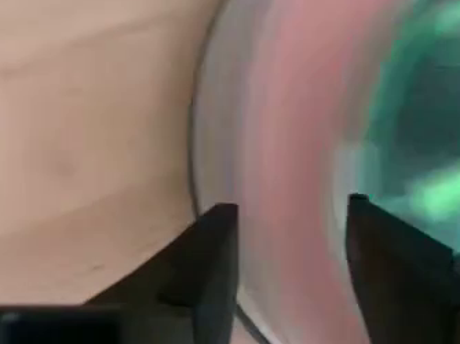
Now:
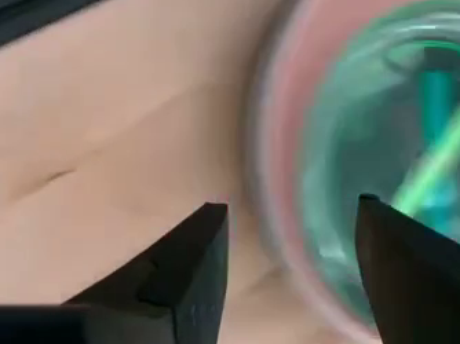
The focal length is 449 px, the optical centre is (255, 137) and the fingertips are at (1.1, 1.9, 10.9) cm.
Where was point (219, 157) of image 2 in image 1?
[177, 102]
